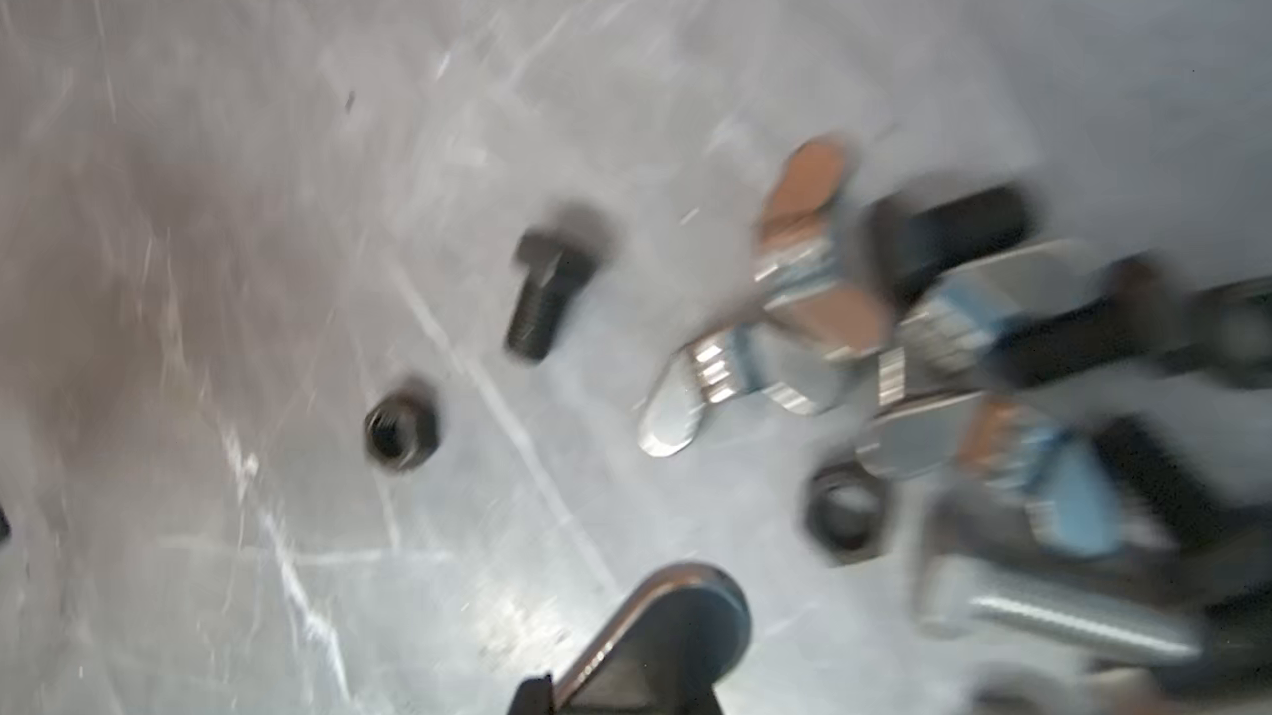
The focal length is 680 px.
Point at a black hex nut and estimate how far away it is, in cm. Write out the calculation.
Pixel: (847, 499)
Endpoints: (839, 564), (851, 462)
Span in the image = sqrt((851 - 839)^2 + (564 - 462)^2) = 103 px
Real span ≈ 2.3 cm
Distance from the camera = focal length * real span / span in the image = 680 * 2.3 / 103 = 15.2 cm
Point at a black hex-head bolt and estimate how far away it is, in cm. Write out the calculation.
Pixel: (927, 240)
Endpoints: (874, 264), (1014, 185)
Span in the image = sqrt((1014 - 874)^2 + (264 - 185)^2) = 161 px
Real span ≈ 3.5 cm
Distance from the camera = focal length * real span / span in the image = 680 * 3.5 / 161 = 14.8 cm
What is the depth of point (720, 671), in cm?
8.4
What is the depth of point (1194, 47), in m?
0.150
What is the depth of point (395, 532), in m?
0.223
